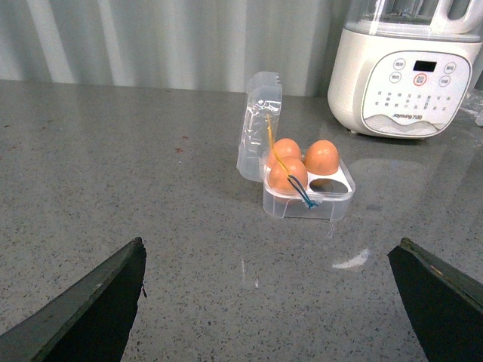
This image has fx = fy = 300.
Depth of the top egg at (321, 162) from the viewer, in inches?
13.7 inches from the camera.

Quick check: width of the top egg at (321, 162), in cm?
3.9 centimetres

